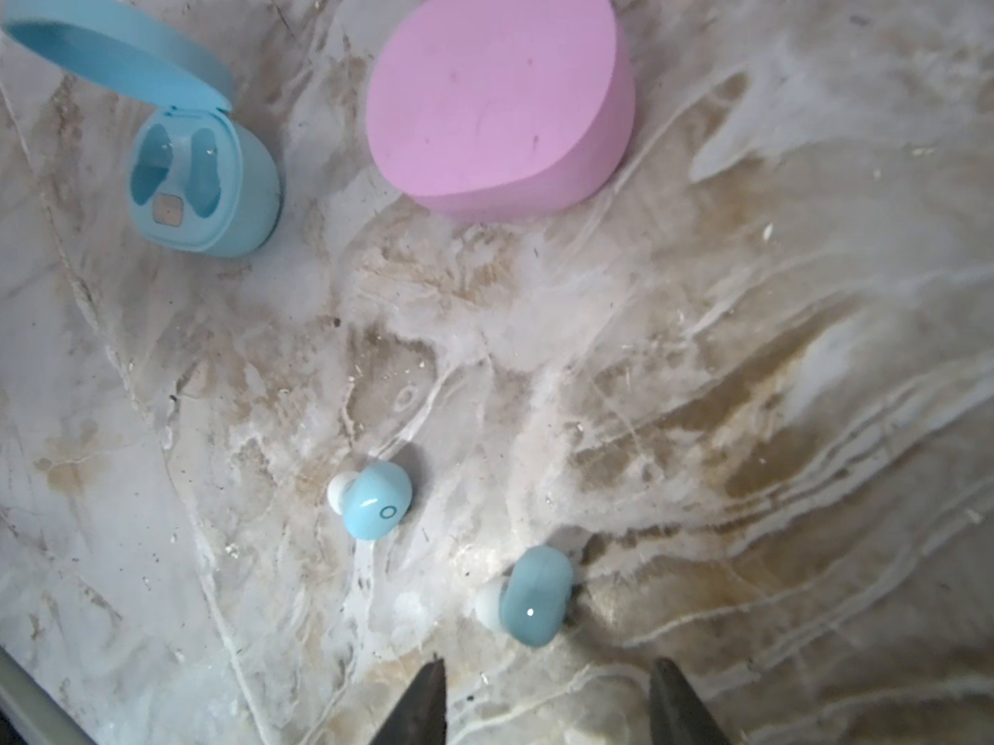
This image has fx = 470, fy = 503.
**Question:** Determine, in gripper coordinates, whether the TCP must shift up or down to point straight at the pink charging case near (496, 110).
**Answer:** up

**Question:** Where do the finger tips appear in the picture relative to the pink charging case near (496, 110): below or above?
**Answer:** below

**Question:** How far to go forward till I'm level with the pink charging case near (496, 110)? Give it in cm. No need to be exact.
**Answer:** 5 centimeters

